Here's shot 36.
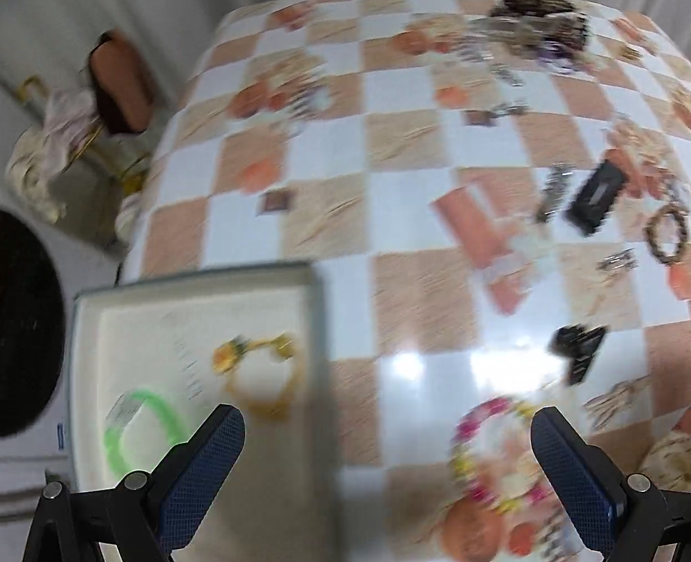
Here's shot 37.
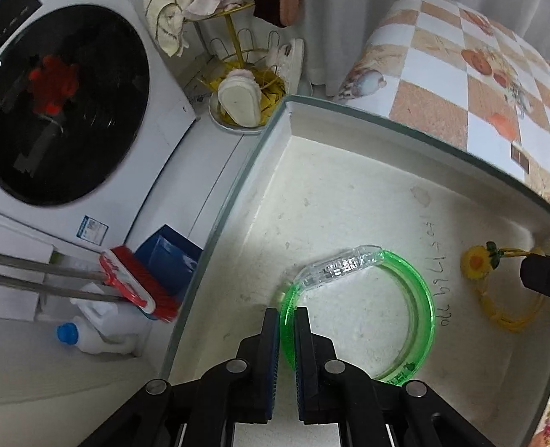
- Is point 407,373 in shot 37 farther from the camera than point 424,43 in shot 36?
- no
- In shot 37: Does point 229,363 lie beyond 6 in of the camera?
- no
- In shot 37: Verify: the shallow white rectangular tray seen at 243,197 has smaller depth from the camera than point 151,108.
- yes
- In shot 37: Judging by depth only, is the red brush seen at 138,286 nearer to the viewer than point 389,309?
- no
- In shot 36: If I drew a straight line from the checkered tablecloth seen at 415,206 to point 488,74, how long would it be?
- approx. 6.9 in
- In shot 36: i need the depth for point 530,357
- approx. 7.3 in
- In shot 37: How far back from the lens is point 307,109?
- approx. 5.3 in
